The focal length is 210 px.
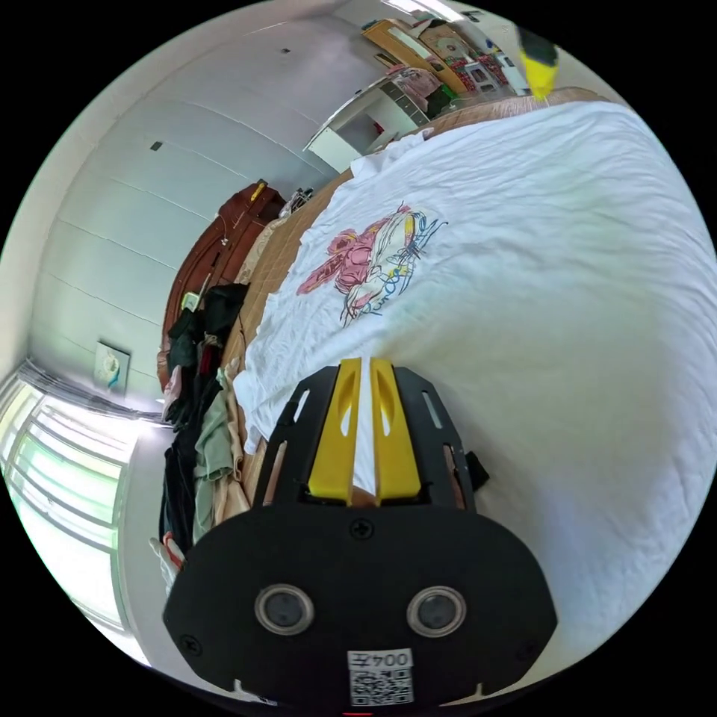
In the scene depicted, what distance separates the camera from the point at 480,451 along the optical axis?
10.8cm

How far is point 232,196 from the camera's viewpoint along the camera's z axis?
144.3cm

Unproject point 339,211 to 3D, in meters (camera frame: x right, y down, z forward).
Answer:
(-0.053, -0.406, 0.466)

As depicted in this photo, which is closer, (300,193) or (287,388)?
(287,388)

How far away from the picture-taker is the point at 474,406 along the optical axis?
0.395ft

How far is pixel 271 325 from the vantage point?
0.500 m

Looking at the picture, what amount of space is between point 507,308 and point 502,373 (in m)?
0.047

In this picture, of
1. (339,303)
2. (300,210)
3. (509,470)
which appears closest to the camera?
(509,470)

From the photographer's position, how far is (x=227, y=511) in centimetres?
35.9

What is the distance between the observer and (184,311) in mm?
1379

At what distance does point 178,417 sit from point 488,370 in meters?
1.535

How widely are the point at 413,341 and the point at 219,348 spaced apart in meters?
1.731

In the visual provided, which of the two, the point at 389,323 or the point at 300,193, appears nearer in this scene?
the point at 389,323

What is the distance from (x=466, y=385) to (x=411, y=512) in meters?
0.102

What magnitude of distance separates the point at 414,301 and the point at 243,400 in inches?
17.59

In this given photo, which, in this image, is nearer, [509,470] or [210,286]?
[509,470]

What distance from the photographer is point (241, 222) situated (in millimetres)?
1545

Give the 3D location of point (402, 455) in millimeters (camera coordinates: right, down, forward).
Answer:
(15, 32, 72)

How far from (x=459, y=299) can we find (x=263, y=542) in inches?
7.32

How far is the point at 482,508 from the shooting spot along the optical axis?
0.303 feet

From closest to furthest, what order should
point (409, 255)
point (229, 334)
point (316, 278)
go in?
point (409, 255) → point (316, 278) → point (229, 334)

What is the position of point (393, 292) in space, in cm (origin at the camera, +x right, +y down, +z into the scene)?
(3.8, -8.3, 22.4)

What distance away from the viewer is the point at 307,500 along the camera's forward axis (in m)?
0.061
